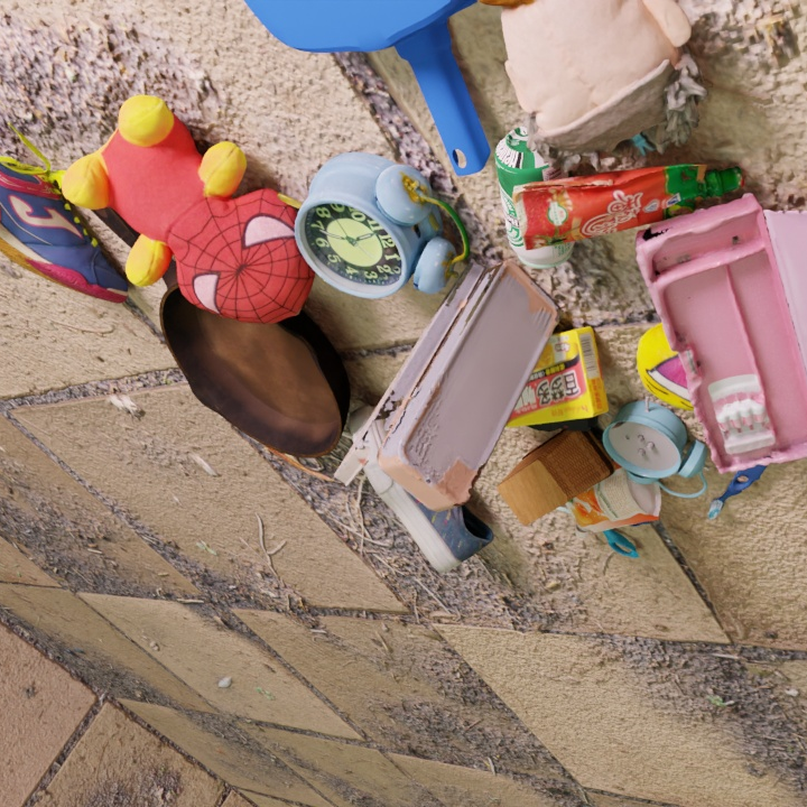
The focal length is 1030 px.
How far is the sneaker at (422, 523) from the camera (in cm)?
112.8
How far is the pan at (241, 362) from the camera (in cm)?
104.1
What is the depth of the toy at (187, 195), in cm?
88.9
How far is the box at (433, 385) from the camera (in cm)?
82.0
